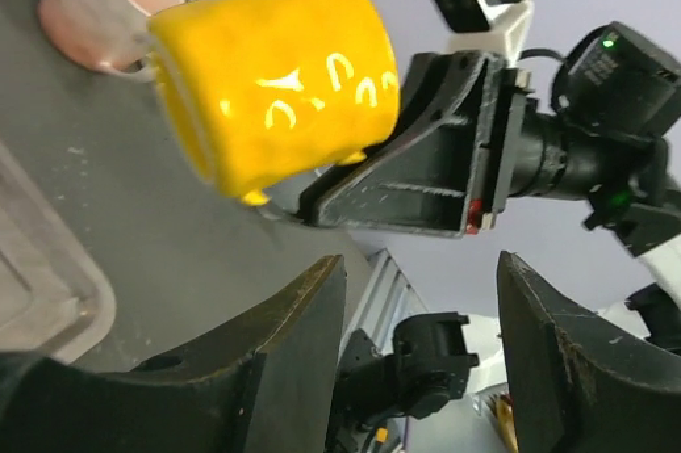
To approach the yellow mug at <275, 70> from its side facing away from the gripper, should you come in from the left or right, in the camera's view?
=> left
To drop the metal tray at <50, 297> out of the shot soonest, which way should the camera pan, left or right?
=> right
